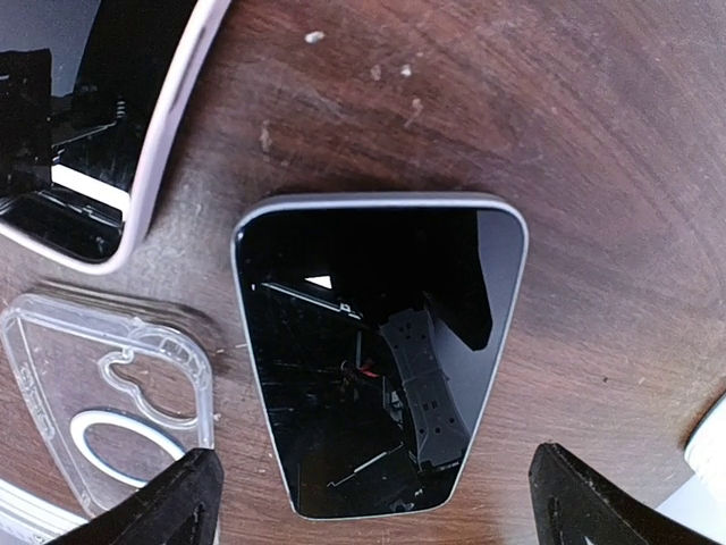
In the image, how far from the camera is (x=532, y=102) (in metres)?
0.084

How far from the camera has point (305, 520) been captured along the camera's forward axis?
0.531 ft

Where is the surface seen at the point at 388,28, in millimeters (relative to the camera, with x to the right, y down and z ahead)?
(4, -53, 73)

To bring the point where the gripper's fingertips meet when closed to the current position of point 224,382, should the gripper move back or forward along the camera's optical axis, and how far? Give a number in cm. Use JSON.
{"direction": "forward", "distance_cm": 2.1}

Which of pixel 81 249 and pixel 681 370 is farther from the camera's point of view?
pixel 681 370

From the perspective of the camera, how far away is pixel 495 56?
3.06 inches

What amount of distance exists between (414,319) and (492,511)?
0.531 feet

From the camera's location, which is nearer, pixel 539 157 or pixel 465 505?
pixel 539 157

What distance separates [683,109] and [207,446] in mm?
205

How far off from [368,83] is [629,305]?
4.70 inches

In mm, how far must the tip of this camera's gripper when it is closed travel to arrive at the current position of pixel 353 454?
36

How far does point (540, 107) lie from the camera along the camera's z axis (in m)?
0.085

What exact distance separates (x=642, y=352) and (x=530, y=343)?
0.067 metres

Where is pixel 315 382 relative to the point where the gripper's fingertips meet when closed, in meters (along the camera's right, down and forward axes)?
(-0.017, -0.023, 0.014)

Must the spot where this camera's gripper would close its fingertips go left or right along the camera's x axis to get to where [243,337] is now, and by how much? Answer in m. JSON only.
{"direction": "left", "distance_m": 0.038}

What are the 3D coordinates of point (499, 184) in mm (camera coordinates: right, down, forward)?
(34, -22, 93)

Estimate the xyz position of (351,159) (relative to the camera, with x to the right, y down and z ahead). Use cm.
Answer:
(-0.4, -2.5, 8.6)

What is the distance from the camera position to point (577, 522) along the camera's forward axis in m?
0.068

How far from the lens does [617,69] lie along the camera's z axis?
0.080 metres

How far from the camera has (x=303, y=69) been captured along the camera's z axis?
0.075 m

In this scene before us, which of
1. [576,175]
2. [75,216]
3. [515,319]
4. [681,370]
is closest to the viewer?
[75,216]

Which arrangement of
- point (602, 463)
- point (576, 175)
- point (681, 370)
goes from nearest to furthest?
point (576, 175) < point (681, 370) < point (602, 463)

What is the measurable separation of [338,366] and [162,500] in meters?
0.059

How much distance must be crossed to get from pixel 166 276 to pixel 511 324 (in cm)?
10.3

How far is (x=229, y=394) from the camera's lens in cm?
11.6

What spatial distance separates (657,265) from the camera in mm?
114

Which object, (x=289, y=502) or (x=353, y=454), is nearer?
(x=353, y=454)
